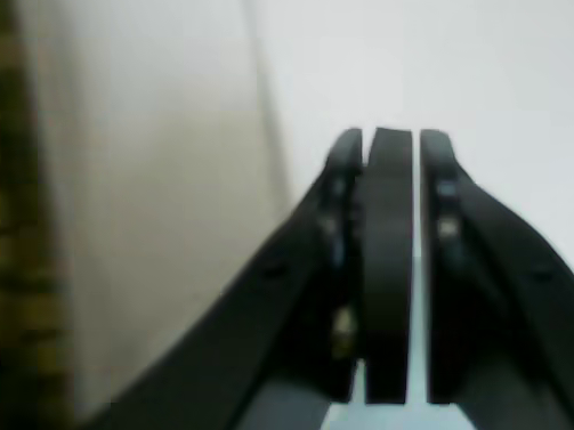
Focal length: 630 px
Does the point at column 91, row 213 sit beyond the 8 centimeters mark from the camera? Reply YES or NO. YES
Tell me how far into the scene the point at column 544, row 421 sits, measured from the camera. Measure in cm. Its depth is about 6.2 centimeters.
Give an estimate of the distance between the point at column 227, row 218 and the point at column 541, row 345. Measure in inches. Around 4.3 inches, point to point.
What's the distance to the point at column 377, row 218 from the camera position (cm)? Depth: 8.8 centimeters.
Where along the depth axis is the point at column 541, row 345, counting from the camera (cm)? The point at column 541, row 345 sits about 6.4 centimeters away.
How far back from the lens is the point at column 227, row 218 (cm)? 16.4 centimeters, roughly.
